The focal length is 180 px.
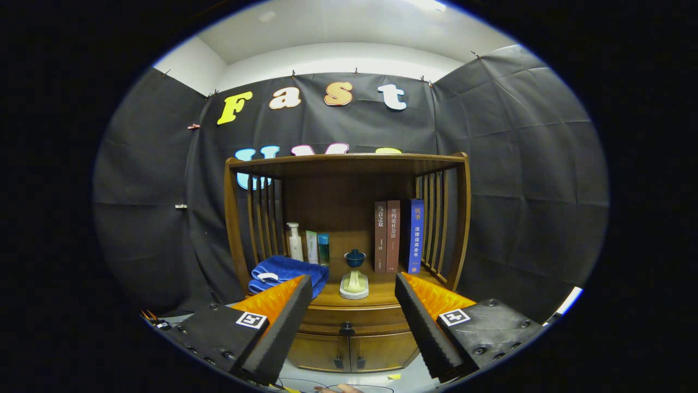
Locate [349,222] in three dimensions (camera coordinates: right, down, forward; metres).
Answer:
(-0.014, 0.083, 0.693)

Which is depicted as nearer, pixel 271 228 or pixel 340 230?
pixel 271 228

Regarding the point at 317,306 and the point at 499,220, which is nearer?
the point at 317,306

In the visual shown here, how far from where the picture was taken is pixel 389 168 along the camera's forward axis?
0.482m

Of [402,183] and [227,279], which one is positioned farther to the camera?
[227,279]

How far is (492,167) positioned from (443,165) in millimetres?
617

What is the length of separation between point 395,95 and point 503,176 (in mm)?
983

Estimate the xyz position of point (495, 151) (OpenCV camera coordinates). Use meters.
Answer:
(0.758, -0.320, 0.682)

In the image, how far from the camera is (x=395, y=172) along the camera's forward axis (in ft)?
1.839

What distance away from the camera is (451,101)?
0.942m

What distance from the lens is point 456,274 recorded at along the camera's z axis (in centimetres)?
34.0

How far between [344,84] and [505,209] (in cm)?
138.3

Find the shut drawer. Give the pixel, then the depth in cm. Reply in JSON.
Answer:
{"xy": [349, 317], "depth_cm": 34.0}

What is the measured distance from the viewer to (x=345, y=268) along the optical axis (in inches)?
22.72

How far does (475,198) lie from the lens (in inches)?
32.28

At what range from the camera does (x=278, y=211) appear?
0.656m

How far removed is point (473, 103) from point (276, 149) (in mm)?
1321

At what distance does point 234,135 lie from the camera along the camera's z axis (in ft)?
3.138
